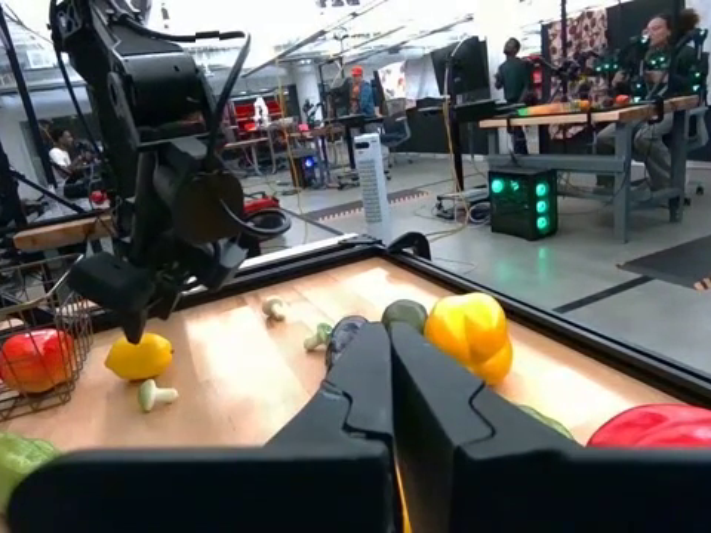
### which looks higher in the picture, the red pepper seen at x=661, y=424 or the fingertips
the fingertips

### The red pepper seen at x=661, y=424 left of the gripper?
no

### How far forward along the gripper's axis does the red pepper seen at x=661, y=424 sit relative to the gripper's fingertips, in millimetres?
123

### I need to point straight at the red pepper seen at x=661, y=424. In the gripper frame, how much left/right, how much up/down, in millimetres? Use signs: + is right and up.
[170, -119]

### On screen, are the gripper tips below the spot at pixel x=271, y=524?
no

